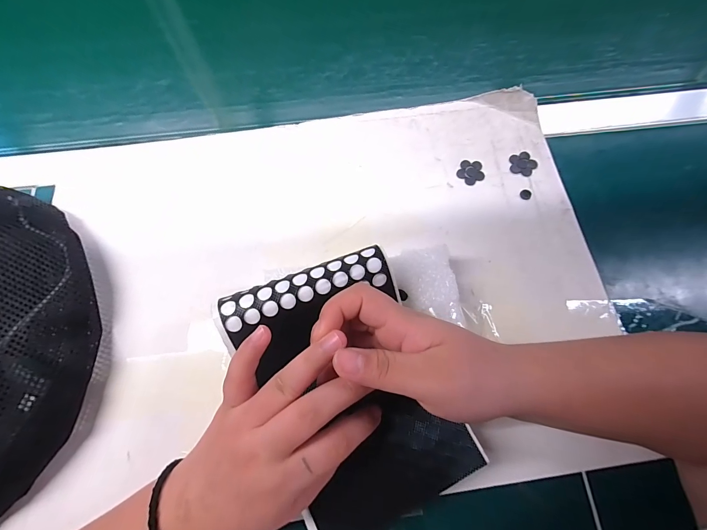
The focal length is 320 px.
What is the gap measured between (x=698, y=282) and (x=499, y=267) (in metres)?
0.17

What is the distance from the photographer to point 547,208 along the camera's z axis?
0.31 meters

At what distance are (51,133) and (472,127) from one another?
44.6 centimetres

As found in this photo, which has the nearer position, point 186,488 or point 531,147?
point 186,488

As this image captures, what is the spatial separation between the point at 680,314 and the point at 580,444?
0.15m

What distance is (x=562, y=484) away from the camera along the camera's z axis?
0.793ft

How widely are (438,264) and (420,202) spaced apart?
0.09 metres

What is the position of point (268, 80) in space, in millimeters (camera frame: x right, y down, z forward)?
(-98, -214, 372)

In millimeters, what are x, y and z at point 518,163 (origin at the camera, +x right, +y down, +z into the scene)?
(163, -101, 320)

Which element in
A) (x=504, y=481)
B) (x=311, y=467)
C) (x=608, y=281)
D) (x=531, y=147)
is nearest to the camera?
(x=311, y=467)

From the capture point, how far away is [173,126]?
0.35 meters

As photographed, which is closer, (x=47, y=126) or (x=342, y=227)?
(x=342, y=227)

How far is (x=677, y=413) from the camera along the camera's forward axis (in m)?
0.18

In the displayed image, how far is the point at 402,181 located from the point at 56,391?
0.33 metres

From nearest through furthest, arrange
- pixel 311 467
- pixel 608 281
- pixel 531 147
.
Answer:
pixel 311 467 → pixel 608 281 → pixel 531 147

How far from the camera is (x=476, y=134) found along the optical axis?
33.4 centimetres

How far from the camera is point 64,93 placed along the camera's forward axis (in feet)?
1.21

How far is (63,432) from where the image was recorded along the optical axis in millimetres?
241

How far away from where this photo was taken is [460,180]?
1.046ft

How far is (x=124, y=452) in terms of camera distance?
0.816 ft

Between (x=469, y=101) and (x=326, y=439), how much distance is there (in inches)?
13.63

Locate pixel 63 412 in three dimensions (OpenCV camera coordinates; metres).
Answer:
(-0.215, 0.109, 0.240)

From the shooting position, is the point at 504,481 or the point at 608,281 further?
the point at 608,281
